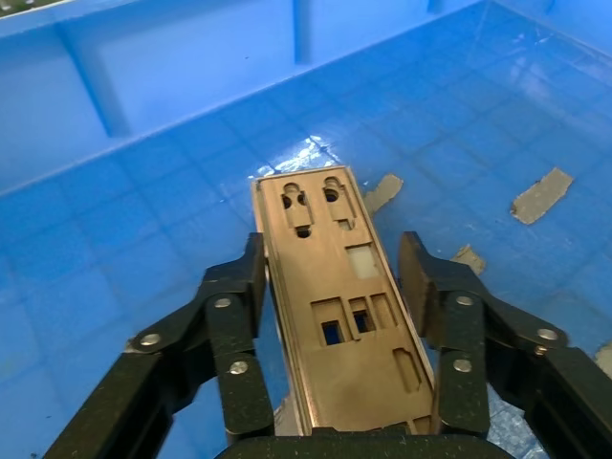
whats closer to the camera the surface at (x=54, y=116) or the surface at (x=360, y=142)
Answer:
the surface at (x=54, y=116)
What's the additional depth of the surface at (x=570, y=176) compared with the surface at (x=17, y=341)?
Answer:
5.6 cm
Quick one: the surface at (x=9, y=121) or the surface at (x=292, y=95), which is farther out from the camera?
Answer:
the surface at (x=292, y=95)
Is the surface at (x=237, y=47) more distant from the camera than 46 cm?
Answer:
no
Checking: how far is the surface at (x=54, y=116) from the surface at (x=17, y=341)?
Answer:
10.5 cm
